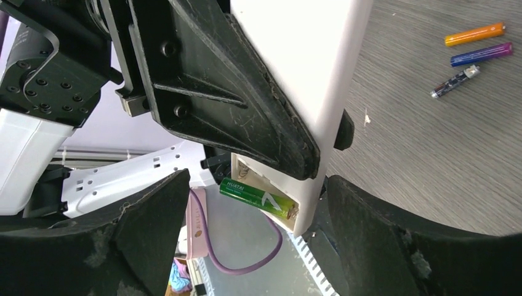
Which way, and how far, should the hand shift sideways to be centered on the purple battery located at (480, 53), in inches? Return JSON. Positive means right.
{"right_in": 7.7}

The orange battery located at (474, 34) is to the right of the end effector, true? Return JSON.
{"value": true}

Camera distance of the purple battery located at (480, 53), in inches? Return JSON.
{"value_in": 9.2}

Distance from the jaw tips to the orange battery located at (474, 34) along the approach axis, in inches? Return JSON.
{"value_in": 6.0}

